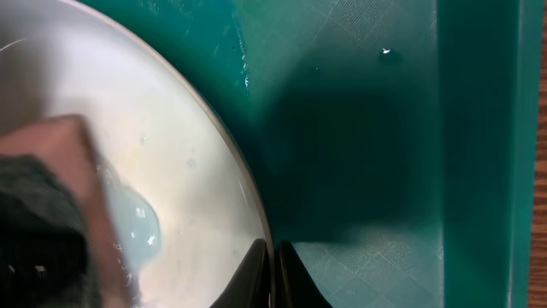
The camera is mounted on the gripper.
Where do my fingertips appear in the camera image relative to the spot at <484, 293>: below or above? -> Above.
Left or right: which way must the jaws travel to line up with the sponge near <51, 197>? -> left
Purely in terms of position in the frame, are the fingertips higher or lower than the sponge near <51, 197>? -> Lower.
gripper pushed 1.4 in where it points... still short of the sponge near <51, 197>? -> No.
